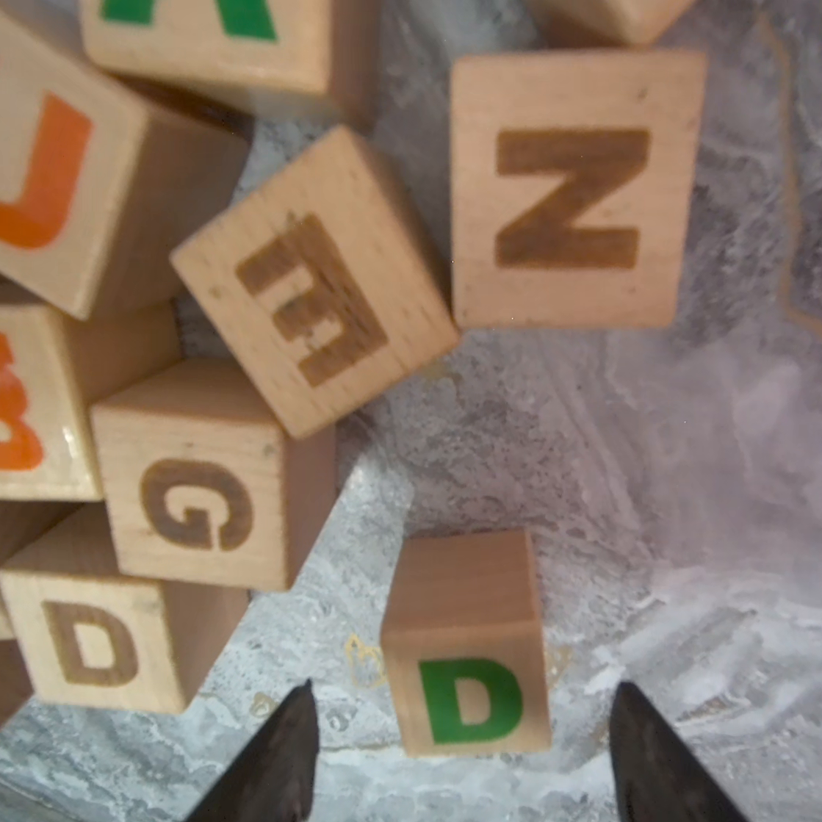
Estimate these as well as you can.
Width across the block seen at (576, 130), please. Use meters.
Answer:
Approximately 0.030 m.
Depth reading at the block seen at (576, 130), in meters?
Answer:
The block seen at (576, 130) sits about 0.061 m away.
